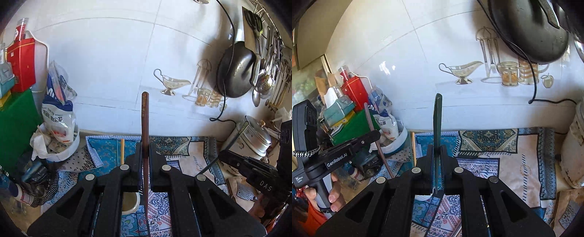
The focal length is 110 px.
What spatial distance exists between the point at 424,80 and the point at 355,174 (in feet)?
1.785

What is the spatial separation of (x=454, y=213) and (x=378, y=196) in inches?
12.93

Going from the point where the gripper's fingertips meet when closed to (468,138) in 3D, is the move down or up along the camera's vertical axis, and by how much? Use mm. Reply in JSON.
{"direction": "down", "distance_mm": 37}

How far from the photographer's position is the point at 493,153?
367 mm

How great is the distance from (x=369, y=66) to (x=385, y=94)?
0.537 feet

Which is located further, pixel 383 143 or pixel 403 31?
pixel 383 143

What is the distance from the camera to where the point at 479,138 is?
1.398 ft

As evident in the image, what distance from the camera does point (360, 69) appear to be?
0.452 meters

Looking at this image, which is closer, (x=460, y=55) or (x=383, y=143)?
(x=460, y=55)

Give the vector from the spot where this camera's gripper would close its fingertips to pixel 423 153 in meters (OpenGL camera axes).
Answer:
(-0.054, -0.111, -0.367)

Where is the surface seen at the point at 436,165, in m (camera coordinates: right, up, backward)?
(0.003, -0.054, -0.128)

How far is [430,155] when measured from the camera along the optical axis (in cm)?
10.2

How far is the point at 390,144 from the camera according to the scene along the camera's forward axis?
1.479 feet

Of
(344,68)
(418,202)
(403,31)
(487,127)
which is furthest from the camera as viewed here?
(344,68)

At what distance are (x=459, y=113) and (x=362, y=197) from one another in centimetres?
39.7

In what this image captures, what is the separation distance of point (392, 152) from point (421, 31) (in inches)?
20.17

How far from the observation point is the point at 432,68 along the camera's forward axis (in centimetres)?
33.3

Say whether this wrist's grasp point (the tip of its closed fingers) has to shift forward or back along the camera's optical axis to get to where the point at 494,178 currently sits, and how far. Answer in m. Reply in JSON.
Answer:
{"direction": "back", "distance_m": 0.068}

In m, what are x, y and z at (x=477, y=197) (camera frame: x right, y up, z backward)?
(0.023, -0.042, -0.047)

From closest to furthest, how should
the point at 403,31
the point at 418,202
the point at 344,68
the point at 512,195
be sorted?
the point at 512,195
the point at 403,31
the point at 418,202
the point at 344,68

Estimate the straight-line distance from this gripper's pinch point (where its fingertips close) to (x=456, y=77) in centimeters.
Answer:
26.7

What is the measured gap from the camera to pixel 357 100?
19.47 inches

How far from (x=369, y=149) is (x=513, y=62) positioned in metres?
0.701

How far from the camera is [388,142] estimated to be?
1.670ft

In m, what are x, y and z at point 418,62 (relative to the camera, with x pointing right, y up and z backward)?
(-0.054, 0.191, -0.335)

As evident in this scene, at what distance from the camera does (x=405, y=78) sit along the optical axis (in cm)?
39.7
